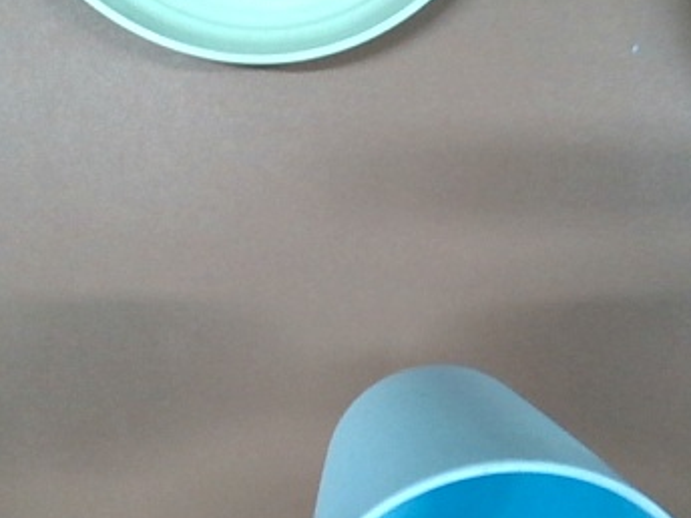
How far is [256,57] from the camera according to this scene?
11.63 inches

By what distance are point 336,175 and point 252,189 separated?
0.036 meters

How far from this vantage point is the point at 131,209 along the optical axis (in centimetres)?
33.1

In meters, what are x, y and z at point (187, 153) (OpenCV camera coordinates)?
(-0.065, -0.043, 0.327)

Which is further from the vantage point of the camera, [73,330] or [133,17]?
[73,330]

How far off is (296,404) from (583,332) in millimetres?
131

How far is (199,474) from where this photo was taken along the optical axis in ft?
1.153

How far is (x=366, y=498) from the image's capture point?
0.131 m

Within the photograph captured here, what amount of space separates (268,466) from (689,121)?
236 millimetres

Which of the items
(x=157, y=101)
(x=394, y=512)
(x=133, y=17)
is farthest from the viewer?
(x=157, y=101)

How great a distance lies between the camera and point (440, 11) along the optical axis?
317 mm

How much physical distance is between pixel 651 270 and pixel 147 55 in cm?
22.9

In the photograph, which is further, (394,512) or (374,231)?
(374,231)

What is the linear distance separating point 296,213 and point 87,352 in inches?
4.37

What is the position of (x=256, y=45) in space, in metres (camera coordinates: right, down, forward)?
(-0.034, -0.081, 0.305)

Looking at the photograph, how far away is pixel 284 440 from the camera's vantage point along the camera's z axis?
0.348m

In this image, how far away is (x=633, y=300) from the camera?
1.106 feet

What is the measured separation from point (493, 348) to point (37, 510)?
0.731ft

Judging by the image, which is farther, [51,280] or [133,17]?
[51,280]

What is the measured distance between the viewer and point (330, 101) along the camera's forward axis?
323mm

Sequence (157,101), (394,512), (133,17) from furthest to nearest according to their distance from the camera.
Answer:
1. (157,101)
2. (133,17)
3. (394,512)

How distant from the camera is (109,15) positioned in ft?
0.953

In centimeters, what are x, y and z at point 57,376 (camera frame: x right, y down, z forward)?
(-12.8, 5.2, 34.3)
